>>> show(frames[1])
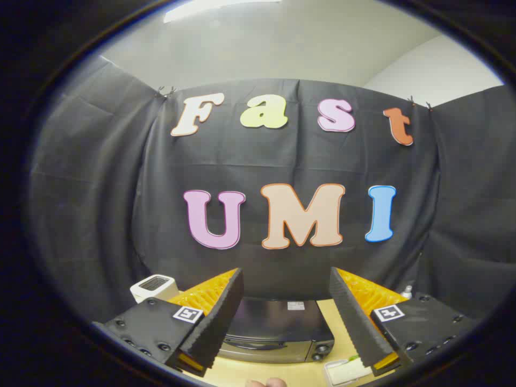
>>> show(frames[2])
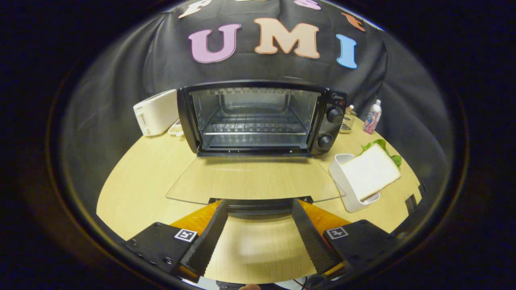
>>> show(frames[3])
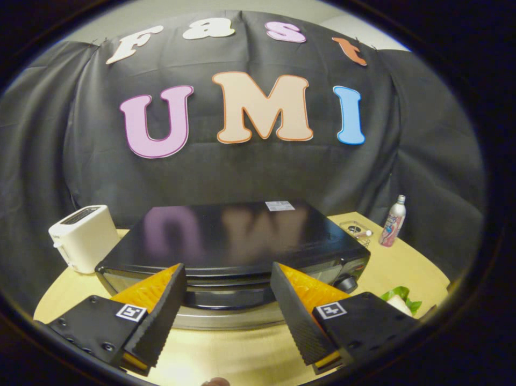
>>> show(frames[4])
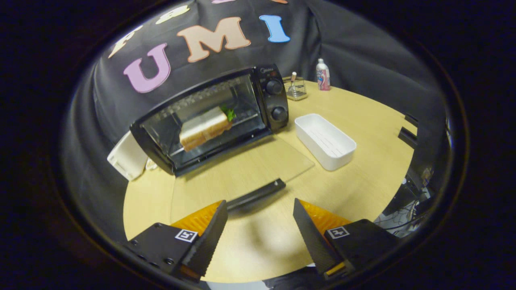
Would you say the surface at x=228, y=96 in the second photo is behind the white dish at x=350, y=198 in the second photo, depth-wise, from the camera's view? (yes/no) yes
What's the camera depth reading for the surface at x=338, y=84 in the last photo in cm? 84.0
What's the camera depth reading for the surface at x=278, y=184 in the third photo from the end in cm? 26.0
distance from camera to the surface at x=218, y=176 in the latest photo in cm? 27.8
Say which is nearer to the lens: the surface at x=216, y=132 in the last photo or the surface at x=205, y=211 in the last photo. surface at x=205, y=211 in the last photo
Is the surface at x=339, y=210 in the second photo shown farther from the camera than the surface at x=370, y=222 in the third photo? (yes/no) no
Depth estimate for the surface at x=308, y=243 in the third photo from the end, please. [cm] 7.3
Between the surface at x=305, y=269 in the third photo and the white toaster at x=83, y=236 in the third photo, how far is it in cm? 47.1
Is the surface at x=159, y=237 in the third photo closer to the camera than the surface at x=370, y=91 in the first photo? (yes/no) yes
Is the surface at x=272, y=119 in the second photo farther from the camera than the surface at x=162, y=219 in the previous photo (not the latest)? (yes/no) yes
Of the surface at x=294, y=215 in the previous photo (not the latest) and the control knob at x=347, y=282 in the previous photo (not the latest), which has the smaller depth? control knob at x=347, y=282 in the previous photo (not the latest)
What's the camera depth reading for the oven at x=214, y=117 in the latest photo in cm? 26.6
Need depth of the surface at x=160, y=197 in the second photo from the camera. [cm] 21.4
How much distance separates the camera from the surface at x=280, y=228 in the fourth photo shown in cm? 17.1
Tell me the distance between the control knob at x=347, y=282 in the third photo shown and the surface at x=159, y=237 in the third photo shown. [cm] 26.7
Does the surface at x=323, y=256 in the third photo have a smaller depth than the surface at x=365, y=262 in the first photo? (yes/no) yes
